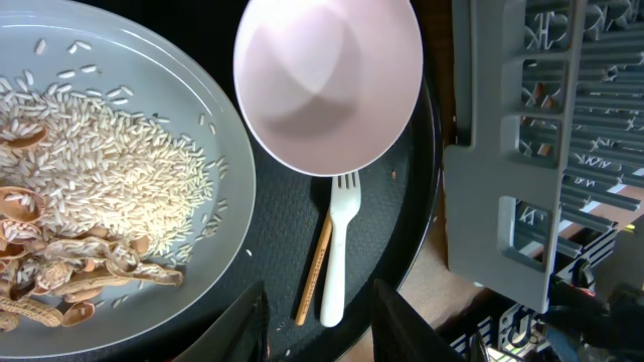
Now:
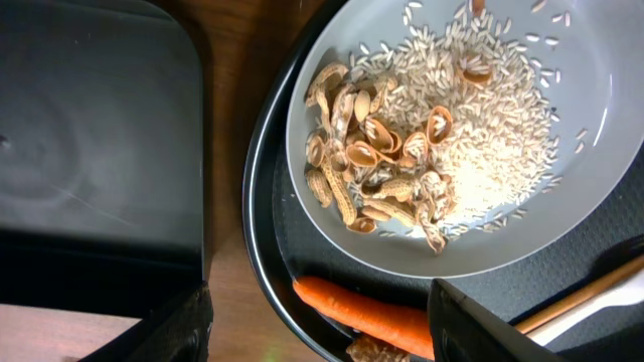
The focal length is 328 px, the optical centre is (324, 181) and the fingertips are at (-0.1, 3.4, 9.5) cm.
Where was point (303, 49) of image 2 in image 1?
out of view
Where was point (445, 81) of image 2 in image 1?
[5, 159]
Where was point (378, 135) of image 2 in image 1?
out of view
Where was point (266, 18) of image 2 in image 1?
out of view
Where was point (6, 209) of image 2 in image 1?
out of view
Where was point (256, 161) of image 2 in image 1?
out of view
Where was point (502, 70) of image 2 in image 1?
[62, 116]
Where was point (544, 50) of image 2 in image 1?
[92, 78]
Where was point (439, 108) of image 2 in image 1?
[4, 189]
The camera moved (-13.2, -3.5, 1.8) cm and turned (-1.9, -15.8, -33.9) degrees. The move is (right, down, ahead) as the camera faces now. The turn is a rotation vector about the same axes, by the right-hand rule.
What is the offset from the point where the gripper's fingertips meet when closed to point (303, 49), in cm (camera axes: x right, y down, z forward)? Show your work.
In image 1: out of view, so can't triangulate
Estimated depth ≈ 15.2 cm
Right of the camera = (x - centre x) × depth / focal length = (303 - 324) × 15.2 / 328 = -1.0 cm
Down from the camera = (y - centre y) × depth / focal length = (49 - 181) × 15.2 / 328 = -6.1 cm
From the fingertips = (right, down, depth) - fingertips = (-1.0, -6.1, 15.2) - (-0.1, 3.4, 9.5) = (-0.9, -9.5, 5.7) cm
If I closed now, would that point be between the fingertips? no
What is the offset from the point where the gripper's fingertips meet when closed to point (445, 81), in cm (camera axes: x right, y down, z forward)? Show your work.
In image 1: (5, 159)
Lens distortion: small
Without the rotation = (5, 159) rotated by (1.9, 15.8, 33.9) degrees = (195, 31)
Parallax in x = 195 - 445 = -250 px
Pixels from centre = 195 - 324 = -129 px
Depth = (focal length × move right - pixels from centre × move ahead) / parallax = (328 × (-13.2) - (-129) × 1.8) / (-250) = (-4329.6 - (-232.2)) / (-250) = -4097.4 / (-250) = 16.4 cm
Right of the camera = (x - centre x) × depth / focal length = (445 - 324) × 16.4 / 328 = 6.0 cm
Down from the camera = (y - centre y) × depth / focal length = (81 - 181) × 16.4 / 328 = -5.0 cm
From the fingertips = (right, down, depth) - fingertips = (6.0, -5.0, 16.4) - (-0.1, 3.4, 9.5) = (6.1, -8.4, 6.9) cm
If I closed now, would that point be between the fingertips? no
